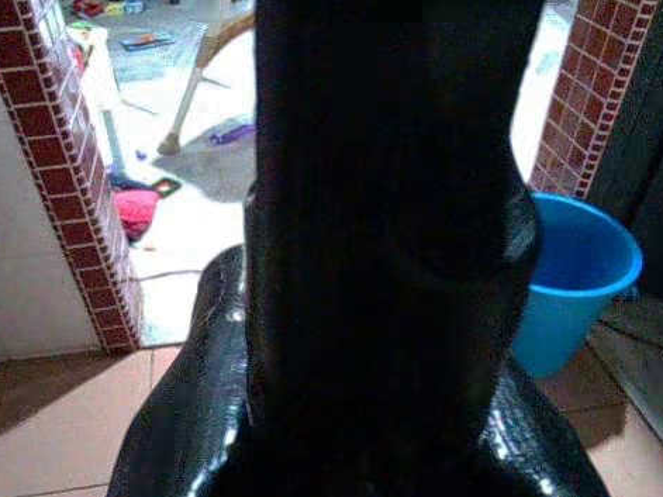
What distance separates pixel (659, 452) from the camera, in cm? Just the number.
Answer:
94.1
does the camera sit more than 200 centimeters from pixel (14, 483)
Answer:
no
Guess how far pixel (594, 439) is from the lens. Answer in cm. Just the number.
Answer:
95.6
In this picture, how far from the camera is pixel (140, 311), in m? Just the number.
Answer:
1.126
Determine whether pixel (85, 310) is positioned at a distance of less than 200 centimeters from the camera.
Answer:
yes
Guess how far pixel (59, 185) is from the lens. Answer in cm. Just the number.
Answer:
82.9
